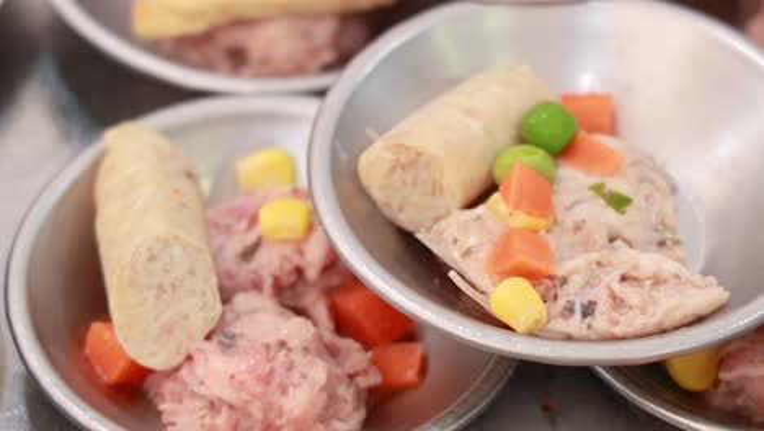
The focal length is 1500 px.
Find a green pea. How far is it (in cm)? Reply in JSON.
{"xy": [524, 157], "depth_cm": 22.7}
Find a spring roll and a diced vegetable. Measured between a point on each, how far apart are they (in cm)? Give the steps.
Spring roll: at (154, 247), depth ≈ 21.9 cm
Diced vegetable: at (368, 315), depth ≈ 23.0 cm
Gap in the image plane ≈ 3.3 cm
Depth gap = 23.0 - 21.9 = 1.1 cm
Distance = √(gap in the image plane² + depth gap²) = √(3.3² + 1.1²) = 3.5 cm
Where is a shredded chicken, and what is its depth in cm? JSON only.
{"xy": [593, 258], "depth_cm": 21.5}
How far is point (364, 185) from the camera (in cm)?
23.1
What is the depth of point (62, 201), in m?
0.24
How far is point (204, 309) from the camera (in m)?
0.22
